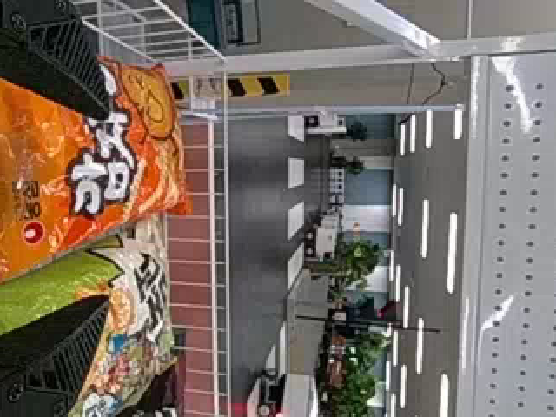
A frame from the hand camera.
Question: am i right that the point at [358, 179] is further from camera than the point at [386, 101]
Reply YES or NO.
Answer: YES

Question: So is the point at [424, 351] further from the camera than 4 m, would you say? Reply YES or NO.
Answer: YES

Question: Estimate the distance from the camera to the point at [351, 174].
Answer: about 8.64 m

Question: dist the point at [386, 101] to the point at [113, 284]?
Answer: about 2.11 m

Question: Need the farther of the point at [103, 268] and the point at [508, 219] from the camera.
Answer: the point at [508, 219]

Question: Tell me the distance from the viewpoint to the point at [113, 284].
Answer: about 0.30 m

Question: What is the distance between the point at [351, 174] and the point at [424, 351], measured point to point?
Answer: about 4.00 m

